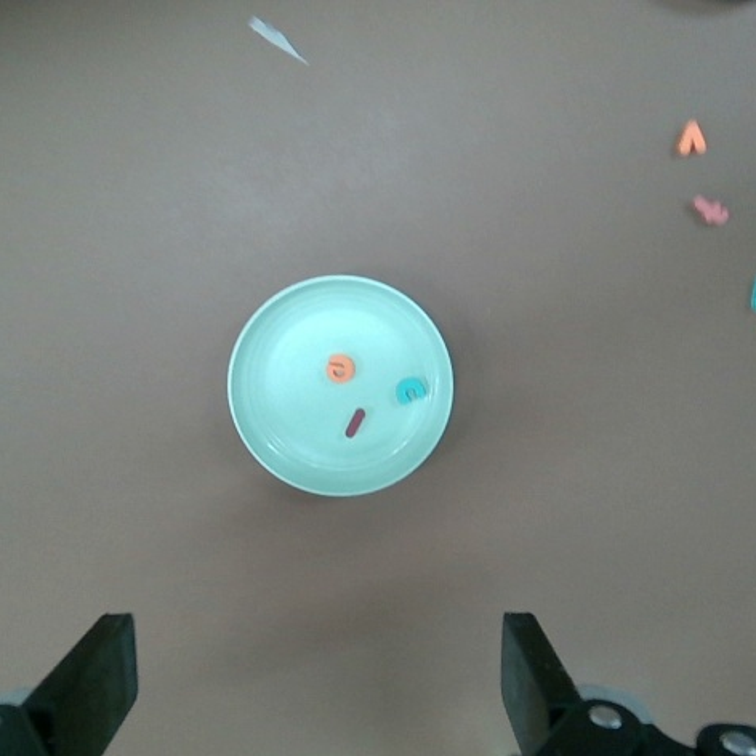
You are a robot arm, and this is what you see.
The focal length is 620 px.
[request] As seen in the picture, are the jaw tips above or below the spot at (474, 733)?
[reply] above
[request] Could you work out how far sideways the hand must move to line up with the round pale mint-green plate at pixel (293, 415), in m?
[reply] left by 0.052 m
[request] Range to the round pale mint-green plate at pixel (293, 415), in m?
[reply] 0.572 m
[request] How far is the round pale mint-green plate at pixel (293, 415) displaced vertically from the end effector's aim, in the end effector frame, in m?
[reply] up by 0.004 m
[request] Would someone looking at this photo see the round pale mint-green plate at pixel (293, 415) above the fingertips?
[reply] yes
